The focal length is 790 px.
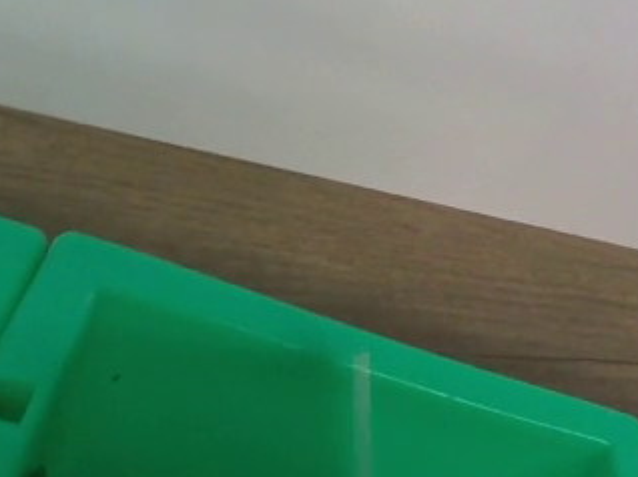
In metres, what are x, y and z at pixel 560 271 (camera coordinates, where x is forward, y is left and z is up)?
(0.316, -0.100, -0.014)

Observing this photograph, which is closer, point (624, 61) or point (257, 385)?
point (257, 385)

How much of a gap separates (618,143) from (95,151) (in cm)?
20.0

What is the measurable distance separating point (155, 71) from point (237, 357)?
0.528 feet

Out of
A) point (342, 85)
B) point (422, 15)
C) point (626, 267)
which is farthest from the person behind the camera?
point (626, 267)

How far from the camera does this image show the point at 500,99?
0.292m

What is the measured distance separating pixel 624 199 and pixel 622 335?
0.066m

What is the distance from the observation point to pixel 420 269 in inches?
11.38

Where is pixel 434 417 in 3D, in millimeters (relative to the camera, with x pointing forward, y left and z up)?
(150, -22, -35)

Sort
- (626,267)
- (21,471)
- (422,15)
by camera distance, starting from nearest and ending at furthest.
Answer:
1. (21,471)
2. (422,15)
3. (626,267)

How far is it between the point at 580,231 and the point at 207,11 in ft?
0.621

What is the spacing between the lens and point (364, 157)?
0.310m

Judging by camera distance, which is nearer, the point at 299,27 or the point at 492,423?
the point at 492,423

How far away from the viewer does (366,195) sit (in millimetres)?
308

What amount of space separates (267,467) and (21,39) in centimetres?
17.4

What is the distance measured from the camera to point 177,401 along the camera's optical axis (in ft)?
0.509

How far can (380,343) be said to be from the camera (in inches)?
5.84

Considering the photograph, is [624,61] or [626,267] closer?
[624,61]

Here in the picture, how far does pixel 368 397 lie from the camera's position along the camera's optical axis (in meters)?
0.148

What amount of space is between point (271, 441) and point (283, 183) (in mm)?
149

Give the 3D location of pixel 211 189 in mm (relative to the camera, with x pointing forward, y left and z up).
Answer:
(282, 37, 17)

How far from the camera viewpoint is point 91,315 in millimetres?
136

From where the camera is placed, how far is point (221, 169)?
0.952ft
